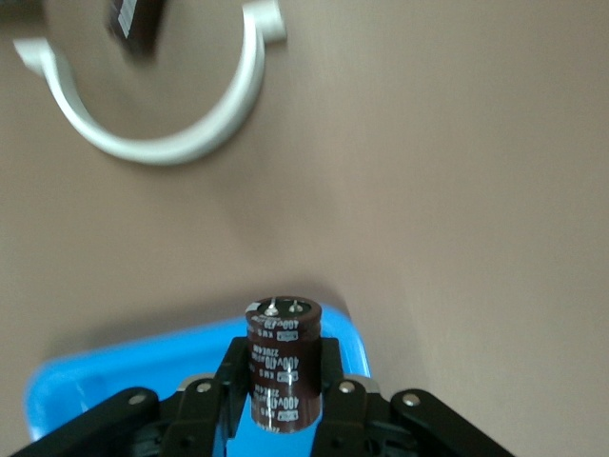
Depth estimate for pixel 71,246, please. No need to be exact. Don't use digits.
Thirty centimetres.

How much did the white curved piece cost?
The photo doesn't show what the white curved piece cost, so I can't tell.

What depth does the camera see the dark brown capacitor located at 282,367 at? No need to be exact. Don't use digits.
Thirteen centimetres.

Measure the straight-line distance from the dark brown capacitor located at 282,367 to pixel 99,14. No need to be exact. Don't use digits.
Thirty-one centimetres.

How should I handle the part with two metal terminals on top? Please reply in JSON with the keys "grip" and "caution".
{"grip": "Hold it gently around its sides without crushing it", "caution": "Avoid touching or bridging the two terminals, as it may hold a charge"}

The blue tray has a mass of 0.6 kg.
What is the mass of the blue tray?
The blue tray has a mass of 0.6 kg.

Range to pixel 193,289? No need to be exact. Don't use digits.
Thirty centimetres.

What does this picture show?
A black gripper holds a brown cylindrical capacitor in front of a blue tray on a beige surface, with a white curved piece and part of a dark object farther away.

